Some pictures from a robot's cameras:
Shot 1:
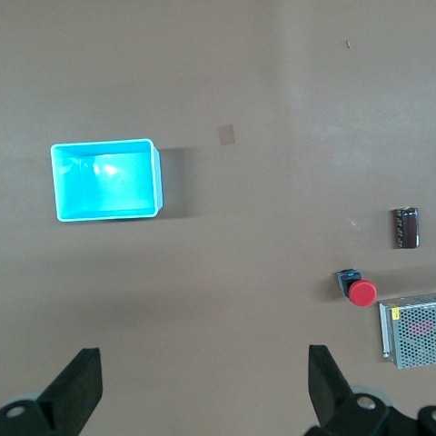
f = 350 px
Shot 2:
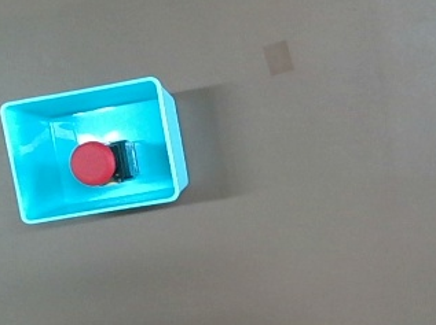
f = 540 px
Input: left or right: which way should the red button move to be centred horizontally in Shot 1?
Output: left
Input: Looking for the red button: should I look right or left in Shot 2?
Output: left
